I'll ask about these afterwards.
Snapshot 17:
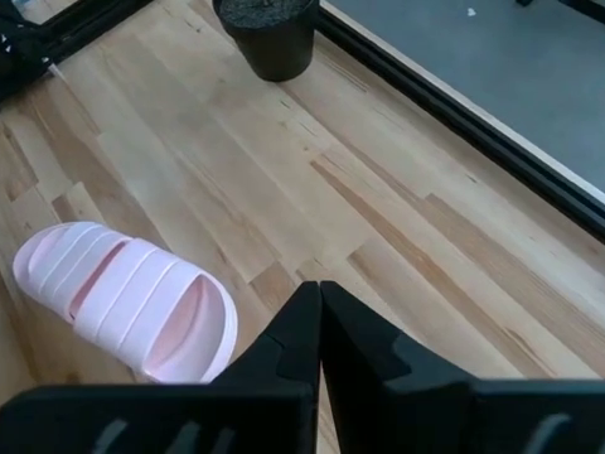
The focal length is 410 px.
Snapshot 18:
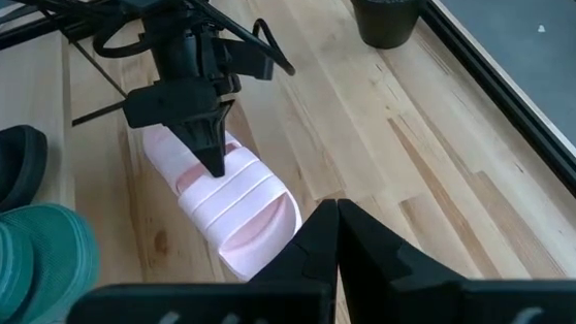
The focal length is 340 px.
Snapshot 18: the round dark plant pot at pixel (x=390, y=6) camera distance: 0.43 metres
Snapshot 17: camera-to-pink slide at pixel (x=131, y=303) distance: 0.33 metres
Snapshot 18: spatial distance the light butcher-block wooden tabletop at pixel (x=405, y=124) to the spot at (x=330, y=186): 0.14 metres
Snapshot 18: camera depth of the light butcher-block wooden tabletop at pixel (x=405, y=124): 0.45 metres
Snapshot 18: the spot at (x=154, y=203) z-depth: 0.47 metres
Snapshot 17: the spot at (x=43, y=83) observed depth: 0.61 metres
